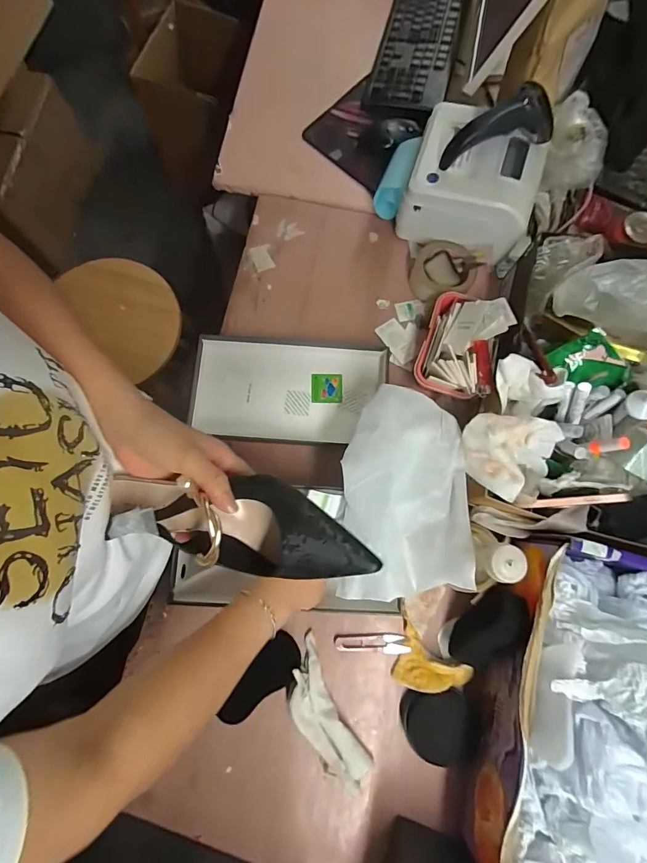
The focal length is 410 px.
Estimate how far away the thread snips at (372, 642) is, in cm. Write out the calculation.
Opposite edges: (333, 641), (409, 645)
True size ≈ 10.9 cm
Size in the image = √((409 − 333)² + (645 − 641)²) = 76 px
Depth = focal length × true size / size in the image = 410 × 10.9 / 76 = 58.8 cm
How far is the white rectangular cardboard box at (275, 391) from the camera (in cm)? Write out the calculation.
Opposite edges: (195, 366), (385, 381)
True size ≈ 30.2 cm
Size in the image = √((385 − 195)² + (381 − 366)²) = 191 px
Depth = focal length × true size / size in the image = 410 × 30.2 / 191 = 64.8 cm
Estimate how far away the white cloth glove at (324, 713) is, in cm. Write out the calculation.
Opposite edges: (303, 638), (369, 775)
True size ≈ 20.2 cm
Size in the image = √((369 − 303)² + (775 − 638)²) = 152 px
Depth = focal length × true size / size in the image = 410 × 20.2 / 152 = 54.5 cm
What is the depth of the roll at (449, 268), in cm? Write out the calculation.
Opposite edges: (409, 264), (481, 264)
True size ≈ 12.0 cm
Size in the image = 481 − 409 = 72 px
Depth = focal length × true size / size in the image = 410 × 12.0 / 72 = 68.3 cm
